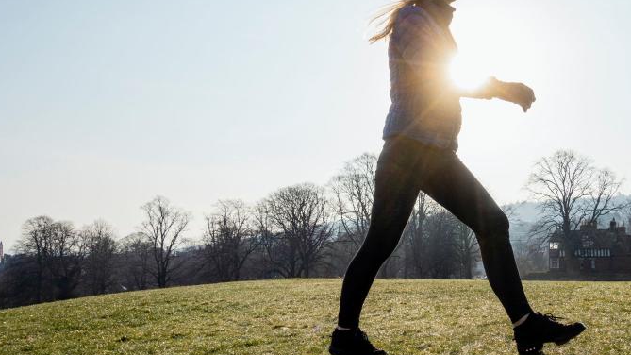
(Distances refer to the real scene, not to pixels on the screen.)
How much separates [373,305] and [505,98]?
4177 mm

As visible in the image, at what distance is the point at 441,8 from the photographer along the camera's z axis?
3.95m

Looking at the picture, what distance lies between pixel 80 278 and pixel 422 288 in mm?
61926

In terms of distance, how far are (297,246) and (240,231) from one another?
9121mm

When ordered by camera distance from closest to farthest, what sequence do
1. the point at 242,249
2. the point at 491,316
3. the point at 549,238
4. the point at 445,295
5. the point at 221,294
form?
the point at 491,316 → the point at 445,295 → the point at 221,294 → the point at 549,238 → the point at 242,249

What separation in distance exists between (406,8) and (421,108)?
2.50 feet

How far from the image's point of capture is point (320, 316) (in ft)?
21.5

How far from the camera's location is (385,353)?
374 centimetres

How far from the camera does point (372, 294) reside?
9.41 meters

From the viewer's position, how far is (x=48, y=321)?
8593mm

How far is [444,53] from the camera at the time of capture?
372 centimetres

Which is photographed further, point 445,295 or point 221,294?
point 221,294

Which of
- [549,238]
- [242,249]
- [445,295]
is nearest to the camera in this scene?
[445,295]

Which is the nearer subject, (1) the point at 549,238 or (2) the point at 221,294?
(2) the point at 221,294

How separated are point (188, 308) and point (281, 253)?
56.6 m

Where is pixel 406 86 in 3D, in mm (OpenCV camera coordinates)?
(621, -622, 3726)

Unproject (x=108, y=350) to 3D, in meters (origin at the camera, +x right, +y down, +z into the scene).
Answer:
(-1.76, 1.48, 5.05)

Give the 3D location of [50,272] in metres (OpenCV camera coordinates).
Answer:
(-28.87, 10.32, 64.57)

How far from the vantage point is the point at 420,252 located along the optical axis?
5770 centimetres

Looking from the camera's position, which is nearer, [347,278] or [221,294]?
[347,278]

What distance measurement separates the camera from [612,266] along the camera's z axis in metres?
58.6

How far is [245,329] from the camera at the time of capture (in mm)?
5821

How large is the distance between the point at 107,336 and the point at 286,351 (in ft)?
8.54
